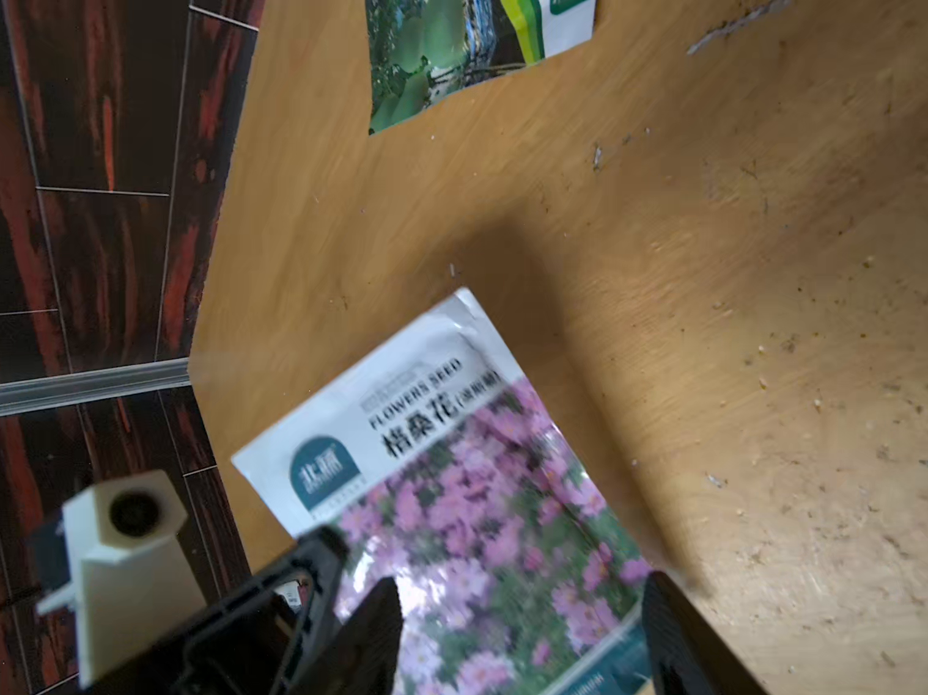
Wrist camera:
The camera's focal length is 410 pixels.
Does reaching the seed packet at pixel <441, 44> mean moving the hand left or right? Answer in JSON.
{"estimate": "left"}

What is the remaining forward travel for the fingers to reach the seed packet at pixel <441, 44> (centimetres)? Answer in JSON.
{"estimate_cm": 21.5}

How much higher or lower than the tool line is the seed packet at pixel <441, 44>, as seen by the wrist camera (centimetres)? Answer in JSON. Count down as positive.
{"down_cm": -13.4}

